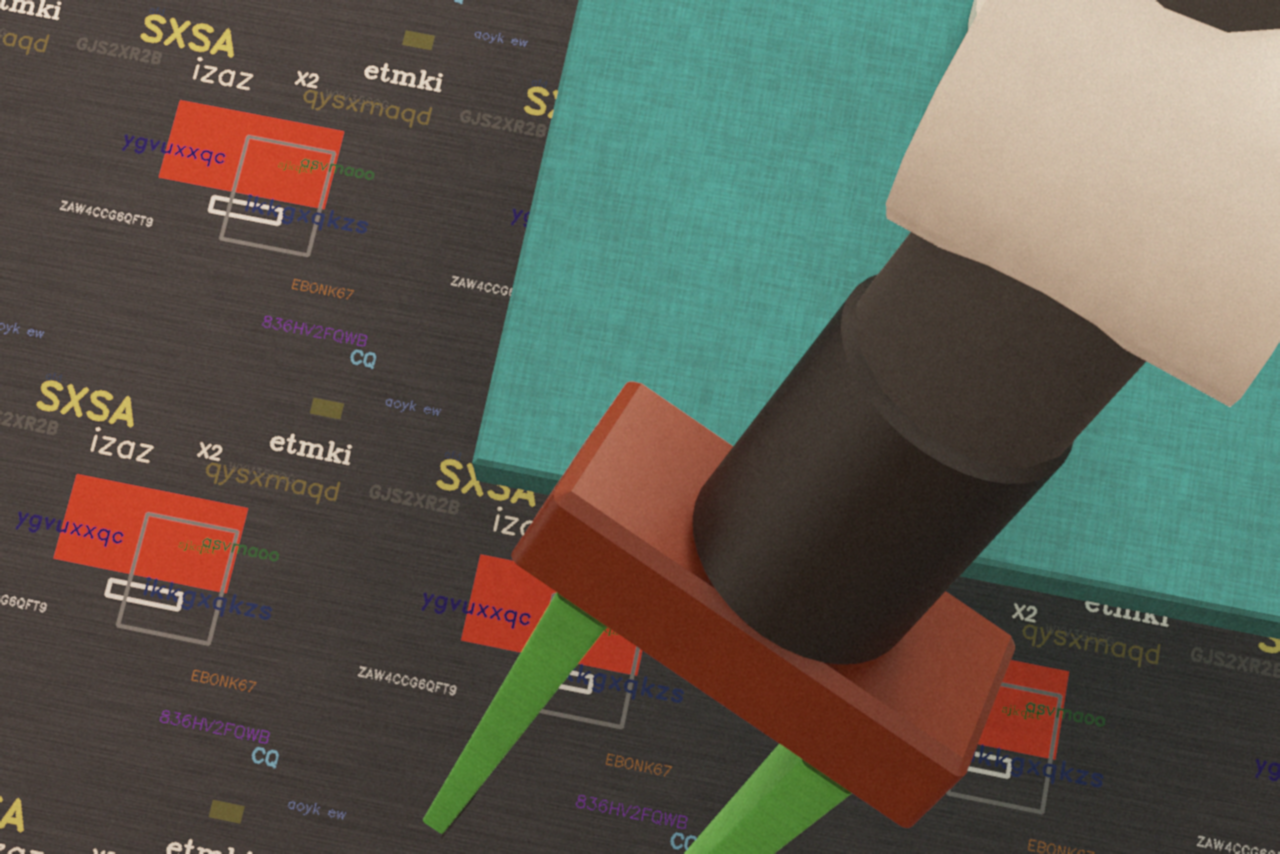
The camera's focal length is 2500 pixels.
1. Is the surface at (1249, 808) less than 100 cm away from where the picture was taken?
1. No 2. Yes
1. No
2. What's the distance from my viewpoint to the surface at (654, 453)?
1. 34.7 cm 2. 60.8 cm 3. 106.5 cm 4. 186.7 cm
2. 60.8 cm
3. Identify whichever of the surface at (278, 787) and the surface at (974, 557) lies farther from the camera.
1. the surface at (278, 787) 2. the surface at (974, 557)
1. the surface at (278, 787)
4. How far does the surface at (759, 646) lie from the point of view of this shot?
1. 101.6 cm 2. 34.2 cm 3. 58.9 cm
3. 58.9 cm
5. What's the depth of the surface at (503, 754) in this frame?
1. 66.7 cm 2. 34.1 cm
1. 66.7 cm
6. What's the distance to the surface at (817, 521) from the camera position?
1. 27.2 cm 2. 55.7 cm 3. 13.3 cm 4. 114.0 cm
2. 55.7 cm
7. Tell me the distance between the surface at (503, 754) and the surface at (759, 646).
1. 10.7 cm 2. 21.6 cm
1. 10.7 cm
